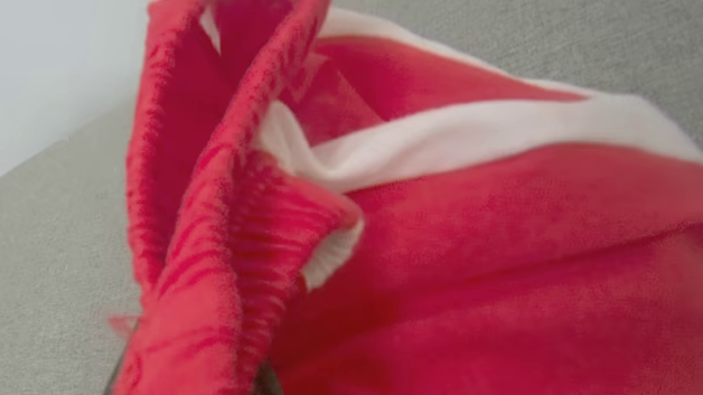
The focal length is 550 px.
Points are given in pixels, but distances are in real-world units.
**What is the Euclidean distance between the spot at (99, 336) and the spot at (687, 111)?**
24.0 centimetres

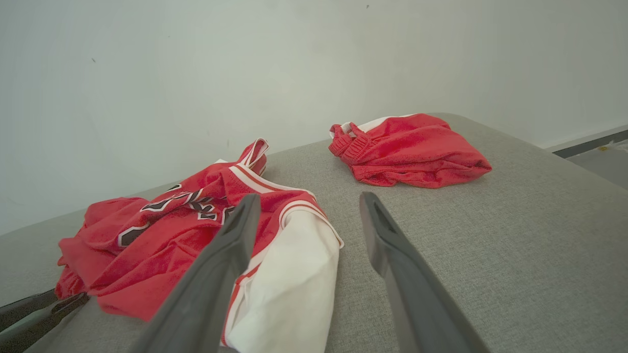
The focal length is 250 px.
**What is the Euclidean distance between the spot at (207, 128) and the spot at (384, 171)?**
46.3 centimetres

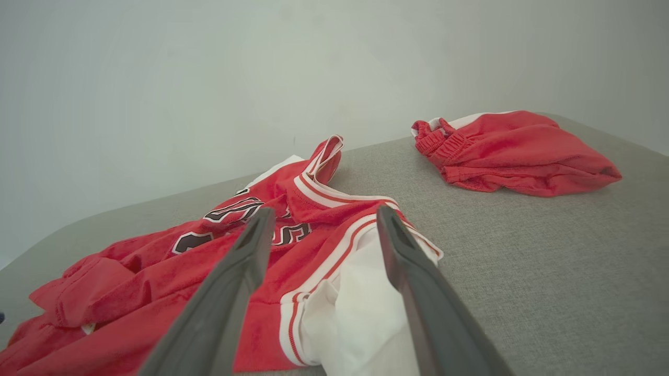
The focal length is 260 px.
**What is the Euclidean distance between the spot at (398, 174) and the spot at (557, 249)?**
17.8 centimetres

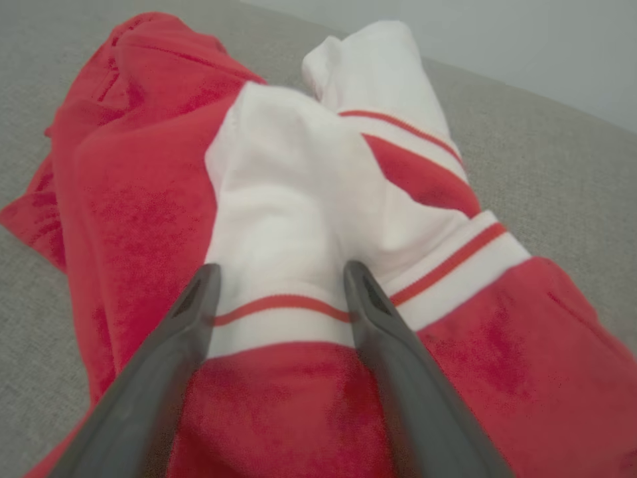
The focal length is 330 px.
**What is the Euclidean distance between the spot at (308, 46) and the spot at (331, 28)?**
4.0 centimetres

